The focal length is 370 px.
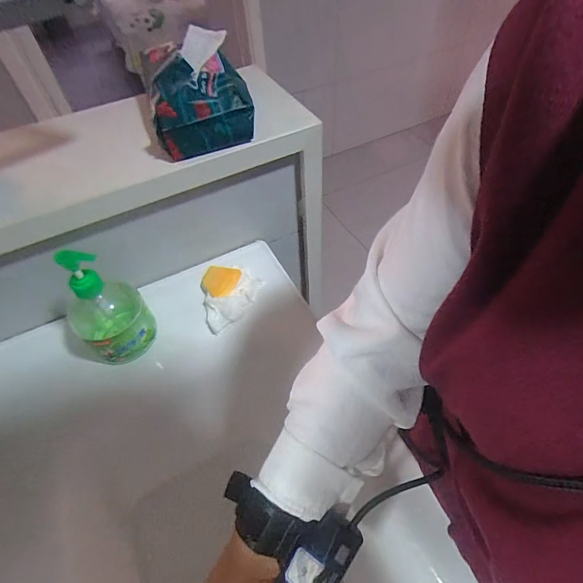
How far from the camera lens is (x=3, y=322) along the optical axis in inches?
19.70

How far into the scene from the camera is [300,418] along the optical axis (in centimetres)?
29.5

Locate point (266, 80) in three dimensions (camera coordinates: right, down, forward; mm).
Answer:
(-39, -331, 582)

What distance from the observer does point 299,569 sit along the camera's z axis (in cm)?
25.7

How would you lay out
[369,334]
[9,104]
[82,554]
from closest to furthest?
[369,334] < [82,554] < [9,104]

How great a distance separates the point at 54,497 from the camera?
16.71 inches

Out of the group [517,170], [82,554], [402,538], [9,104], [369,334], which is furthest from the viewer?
[9,104]

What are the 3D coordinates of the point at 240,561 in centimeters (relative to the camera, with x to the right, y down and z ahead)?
(-3.8, 20.2, 27.8)

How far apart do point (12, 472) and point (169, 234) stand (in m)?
0.338

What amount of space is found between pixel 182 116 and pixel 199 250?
21.2 cm

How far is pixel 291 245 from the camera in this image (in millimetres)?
652

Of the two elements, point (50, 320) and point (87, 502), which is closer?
point (87, 502)

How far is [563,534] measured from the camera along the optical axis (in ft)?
0.514

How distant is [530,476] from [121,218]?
0.469m

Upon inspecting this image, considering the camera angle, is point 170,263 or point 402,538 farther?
point 170,263

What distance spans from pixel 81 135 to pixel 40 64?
1158 mm

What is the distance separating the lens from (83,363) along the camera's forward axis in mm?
482

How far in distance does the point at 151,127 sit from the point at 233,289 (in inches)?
9.42

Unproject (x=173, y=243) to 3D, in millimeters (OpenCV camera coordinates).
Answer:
(-176, -72, 552)

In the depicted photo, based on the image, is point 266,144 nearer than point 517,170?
No

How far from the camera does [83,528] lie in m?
0.426

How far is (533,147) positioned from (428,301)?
10.9cm

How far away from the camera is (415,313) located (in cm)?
25.1
